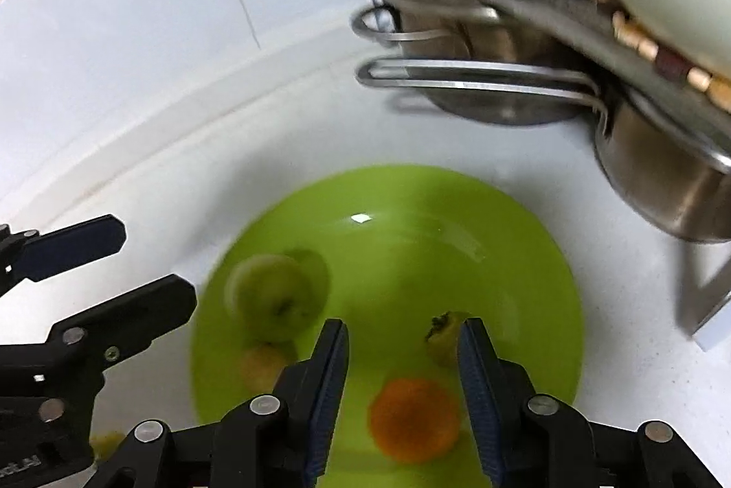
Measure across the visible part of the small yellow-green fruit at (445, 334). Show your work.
True size ≈ 2.6 cm
Opposite edges: (437, 363), (452, 311)
Size in pixels = sqrt((452 - 437)^2 + (363 - 311)^2) = 54 px
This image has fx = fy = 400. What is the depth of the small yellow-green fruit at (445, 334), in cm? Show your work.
Distance from the camera = focal length * true size / size in pixels = 400 * 2.6 / 54 = 19.3 cm
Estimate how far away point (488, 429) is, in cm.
7.7
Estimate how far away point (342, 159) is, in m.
0.311
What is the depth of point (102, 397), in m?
0.207
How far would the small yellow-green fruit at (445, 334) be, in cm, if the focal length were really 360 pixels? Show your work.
Distance from the camera = focal length * true size / size in pixels = 360 * 2.6 / 54 = 17.3 cm
